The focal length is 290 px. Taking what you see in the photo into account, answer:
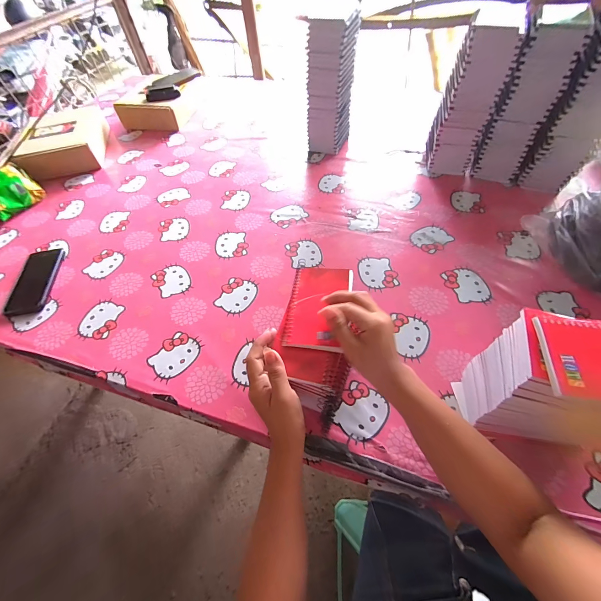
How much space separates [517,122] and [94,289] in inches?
37.58

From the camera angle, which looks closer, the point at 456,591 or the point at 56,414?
the point at 456,591

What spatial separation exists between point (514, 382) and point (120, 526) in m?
1.404

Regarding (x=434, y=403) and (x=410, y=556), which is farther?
(x=410, y=556)

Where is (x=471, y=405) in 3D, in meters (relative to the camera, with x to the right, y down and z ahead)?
(0.237, 0.145, 0.401)

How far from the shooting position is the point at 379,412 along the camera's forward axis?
1.381ft

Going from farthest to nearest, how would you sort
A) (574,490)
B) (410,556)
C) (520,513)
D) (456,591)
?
(410,556) > (456,591) > (574,490) > (520,513)

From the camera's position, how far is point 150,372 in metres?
0.476

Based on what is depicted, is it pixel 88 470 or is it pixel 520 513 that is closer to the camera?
pixel 520 513

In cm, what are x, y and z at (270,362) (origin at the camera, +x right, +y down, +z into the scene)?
(-3.4, 7.1, 33.1)

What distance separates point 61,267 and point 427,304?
2.500 feet

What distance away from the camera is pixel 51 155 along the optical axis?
79.6 cm

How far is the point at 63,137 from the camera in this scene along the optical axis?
0.859 meters

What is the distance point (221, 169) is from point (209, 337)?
0.535 meters

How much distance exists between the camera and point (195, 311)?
546 mm

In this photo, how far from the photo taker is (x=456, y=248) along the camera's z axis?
1.976 ft

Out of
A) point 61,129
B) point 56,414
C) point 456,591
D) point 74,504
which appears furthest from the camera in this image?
point 56,414

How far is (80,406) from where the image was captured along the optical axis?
1335 millimetres

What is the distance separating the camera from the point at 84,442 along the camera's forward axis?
1.235 metres

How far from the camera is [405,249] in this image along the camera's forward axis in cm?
60.2

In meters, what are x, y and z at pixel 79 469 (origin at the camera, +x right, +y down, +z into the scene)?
(-0.888, 0.678, 1.164)

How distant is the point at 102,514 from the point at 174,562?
0.332m

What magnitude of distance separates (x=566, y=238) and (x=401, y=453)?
0.523 m
